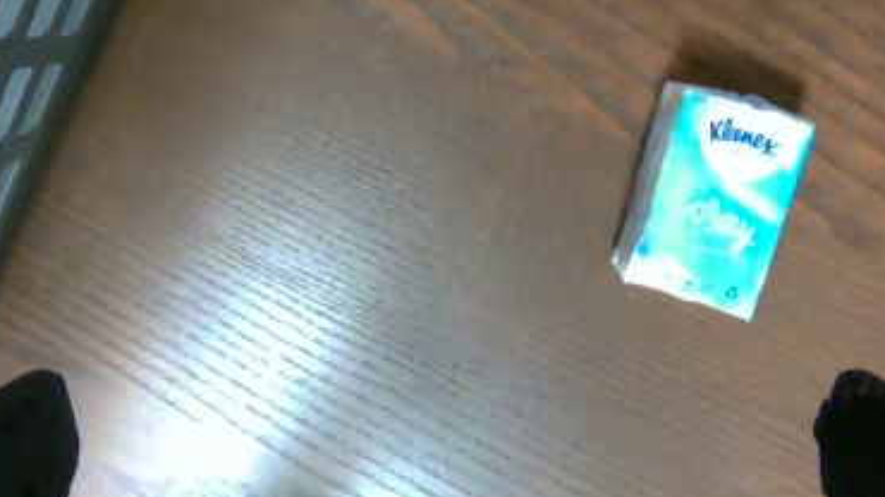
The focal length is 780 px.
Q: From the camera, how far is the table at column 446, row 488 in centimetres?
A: Looks like 32.0 cm.
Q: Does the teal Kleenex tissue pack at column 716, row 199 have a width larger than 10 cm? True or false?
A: false
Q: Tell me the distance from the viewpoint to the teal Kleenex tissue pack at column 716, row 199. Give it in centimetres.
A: I'd say 27.3 cm.
